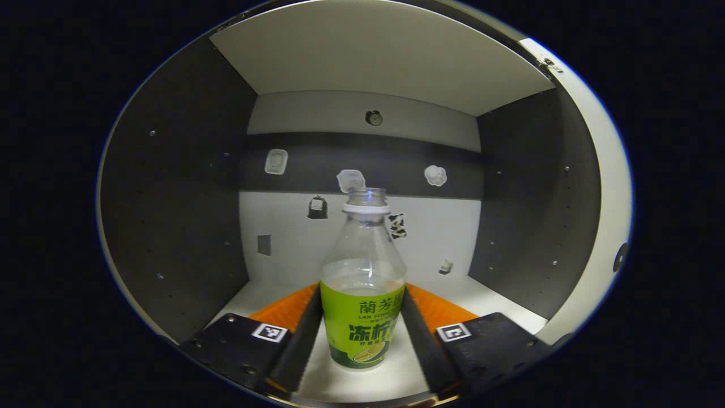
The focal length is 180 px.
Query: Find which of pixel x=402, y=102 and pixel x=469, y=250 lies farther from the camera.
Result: pixel x=469, y=250
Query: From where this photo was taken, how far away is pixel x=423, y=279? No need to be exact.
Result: 33 cm
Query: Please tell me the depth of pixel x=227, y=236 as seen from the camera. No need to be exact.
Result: 23 cm
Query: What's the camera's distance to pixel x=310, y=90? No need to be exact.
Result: 26 cm
